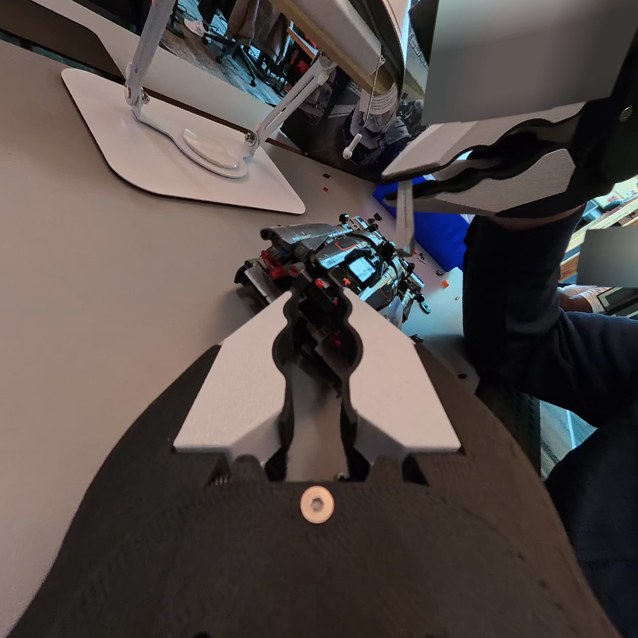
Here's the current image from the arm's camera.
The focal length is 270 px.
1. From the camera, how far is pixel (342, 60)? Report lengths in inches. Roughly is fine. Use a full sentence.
In this image, the depth of pixel (342, 60) is roughly 10 inches.
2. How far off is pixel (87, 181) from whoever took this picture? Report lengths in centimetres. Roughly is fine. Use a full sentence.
The z-distance from the camera to pixel (87, 181) is 19 centimetres.
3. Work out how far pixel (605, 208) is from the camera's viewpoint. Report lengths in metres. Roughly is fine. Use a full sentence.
The camera sees pixel (605, 208) at a depth of 4.81 metres.
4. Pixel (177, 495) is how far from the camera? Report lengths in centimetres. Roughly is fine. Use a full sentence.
Pixel (177, 495) is at a depth of 5 centimetres.
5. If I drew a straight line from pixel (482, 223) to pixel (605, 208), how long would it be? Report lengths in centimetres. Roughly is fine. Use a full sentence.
Going straight from pixel (482, 223) to pixel (605, 208) covers 698 centimetres.
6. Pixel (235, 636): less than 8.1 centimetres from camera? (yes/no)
yes
